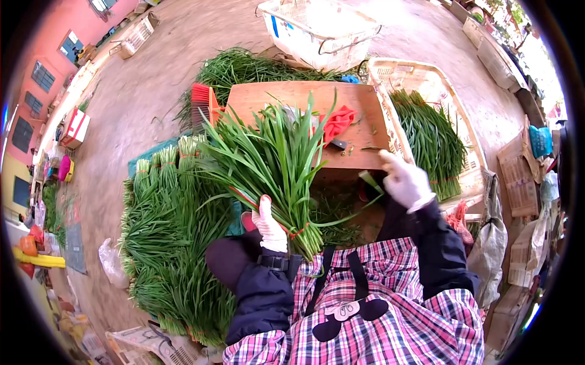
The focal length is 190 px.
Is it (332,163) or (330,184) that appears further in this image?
(330,184)

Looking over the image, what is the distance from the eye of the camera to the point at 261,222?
39.9cm

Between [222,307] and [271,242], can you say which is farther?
[222,307]

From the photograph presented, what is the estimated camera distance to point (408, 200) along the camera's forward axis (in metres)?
0.301

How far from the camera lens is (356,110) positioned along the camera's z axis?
0.608 meters

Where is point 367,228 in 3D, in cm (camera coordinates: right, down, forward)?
(36.4, 25.6, 77.0)

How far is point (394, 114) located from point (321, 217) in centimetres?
52.8

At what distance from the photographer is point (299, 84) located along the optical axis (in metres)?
0.675

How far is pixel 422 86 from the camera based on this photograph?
75.6cm

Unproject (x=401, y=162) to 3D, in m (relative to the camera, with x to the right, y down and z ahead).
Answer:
(0.232, -0.020, 0.331)

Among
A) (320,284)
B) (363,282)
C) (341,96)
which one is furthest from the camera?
(341,96)

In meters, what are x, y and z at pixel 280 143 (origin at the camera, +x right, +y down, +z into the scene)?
(-0.015, -0.060, 0.395)

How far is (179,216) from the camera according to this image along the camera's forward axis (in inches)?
28.98

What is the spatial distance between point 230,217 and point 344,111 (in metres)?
0.684

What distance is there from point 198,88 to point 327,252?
3.292 feet

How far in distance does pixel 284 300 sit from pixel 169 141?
42.06 inches

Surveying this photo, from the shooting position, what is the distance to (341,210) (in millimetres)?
814

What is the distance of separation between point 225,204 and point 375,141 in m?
0.710

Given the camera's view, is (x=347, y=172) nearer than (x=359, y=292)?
No

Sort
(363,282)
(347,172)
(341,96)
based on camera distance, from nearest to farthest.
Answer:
1. (363,282)
2. (341,96)
3. (347,172)

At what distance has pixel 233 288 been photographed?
13.92 inches

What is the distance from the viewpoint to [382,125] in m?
0.599

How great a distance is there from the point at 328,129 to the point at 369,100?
0.762 feet
